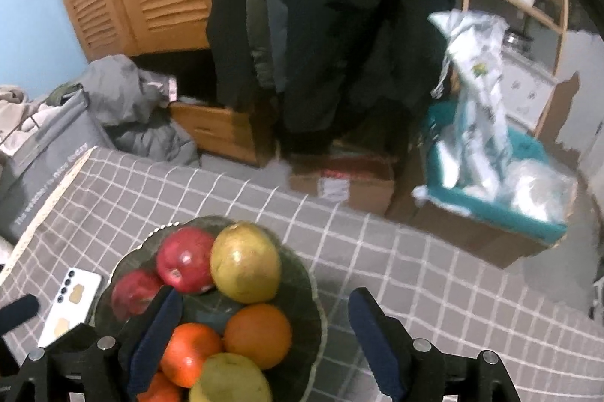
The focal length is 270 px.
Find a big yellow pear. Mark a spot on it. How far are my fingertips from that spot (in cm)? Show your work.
Where the fingertips would meet: at (265, 295), depth ~ 12.9 cm
Big yellow pear: at (244, 257), depth ~ 21.9 cm
Forward = object depth - fingertip depth = 21.9 - 12.9 = 9.0 cm
Right of the fingertips ~ -1.7 cm
Down from the fingertips ~ -0.7 cm
Total distance = sqrt(forward**2 + right**2 + down**2) = sqrt(9.0**2 + (-1.7)**2 + (-0.7)**2) = 9.2 cm
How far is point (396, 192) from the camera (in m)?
0.597
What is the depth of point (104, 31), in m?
0.617
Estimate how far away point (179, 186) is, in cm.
37.0
